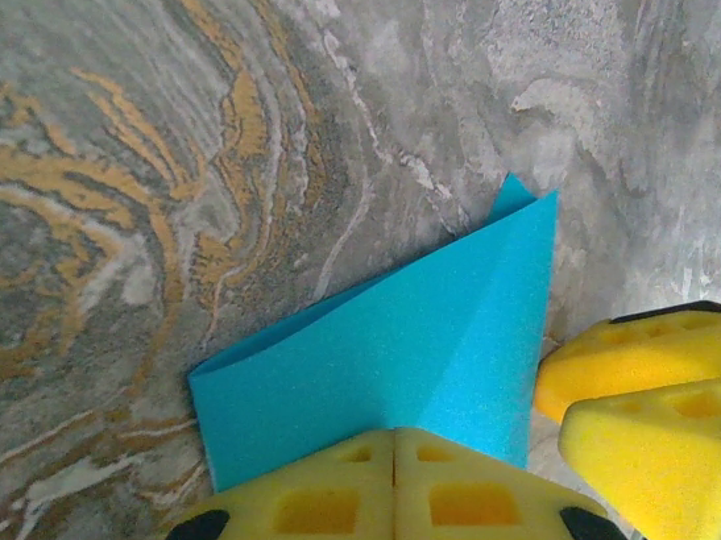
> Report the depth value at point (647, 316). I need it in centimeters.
16.1 cm
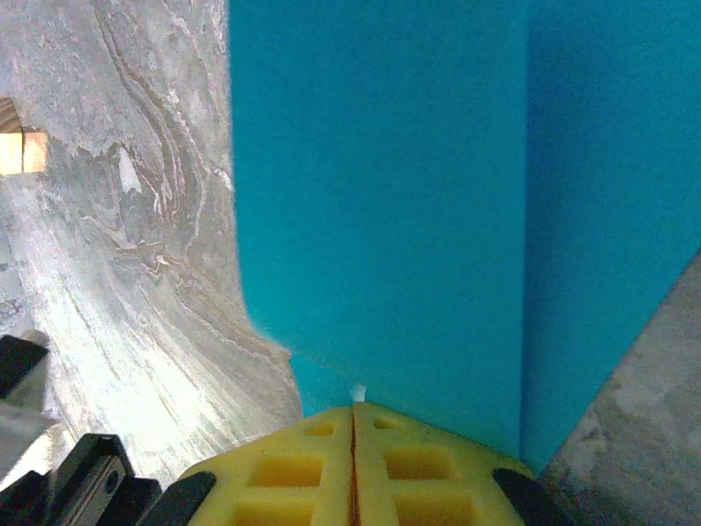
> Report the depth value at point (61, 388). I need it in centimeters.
54.3 cm
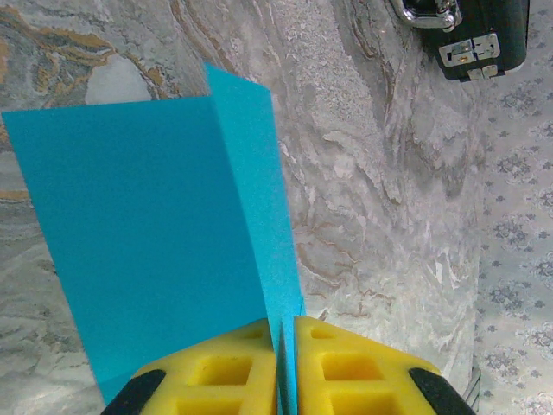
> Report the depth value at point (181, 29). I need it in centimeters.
11.6 cm
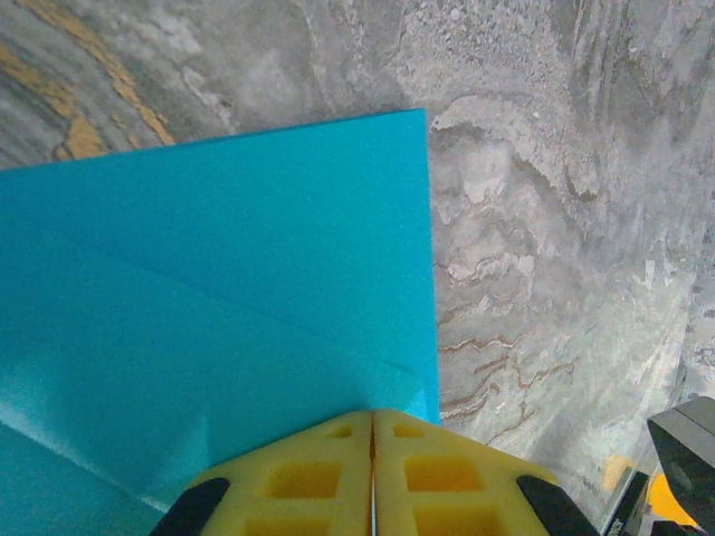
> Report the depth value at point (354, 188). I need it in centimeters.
7.9 cm
